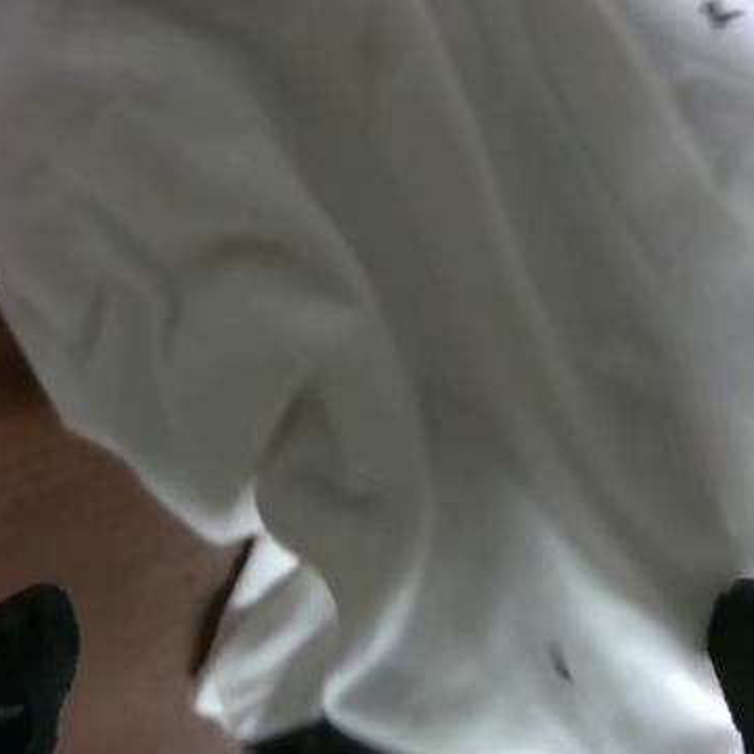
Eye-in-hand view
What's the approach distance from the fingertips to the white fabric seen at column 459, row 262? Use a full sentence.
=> The forward distance from the fingertips along the tool axis to the white fabric seen at column 459, row 262 is 5.5 centimetres.
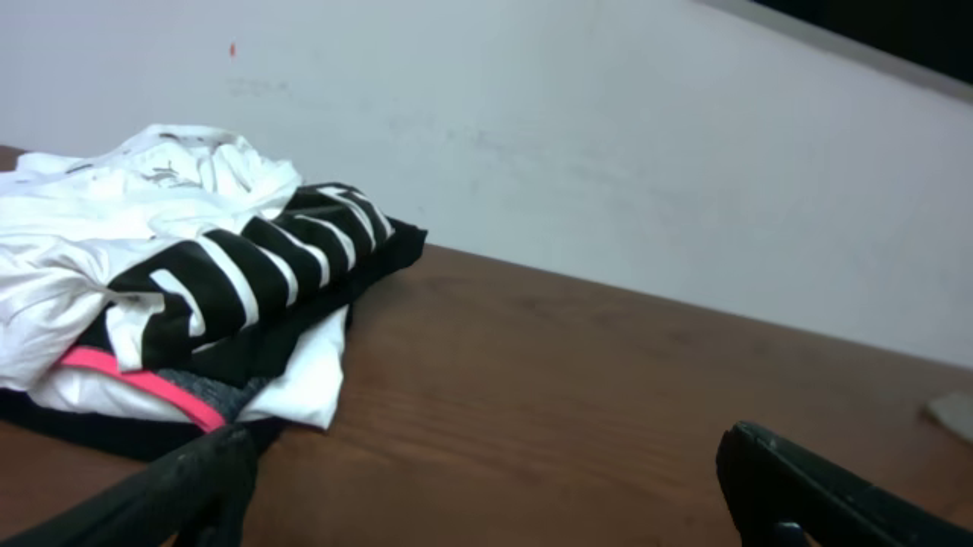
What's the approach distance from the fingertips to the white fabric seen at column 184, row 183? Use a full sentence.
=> The forward distance from the fingertips along the tool axis to the white fabric seen at column 184, row 183 is 24.2 centimetres.
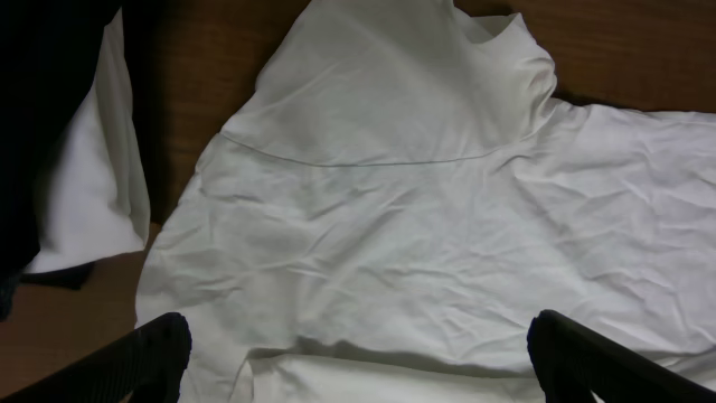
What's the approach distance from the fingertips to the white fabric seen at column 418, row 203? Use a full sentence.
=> The forward distance from the fingertips along the tool axis to the white fabric seen at column 418, row 203 is 15.3 centimetres.
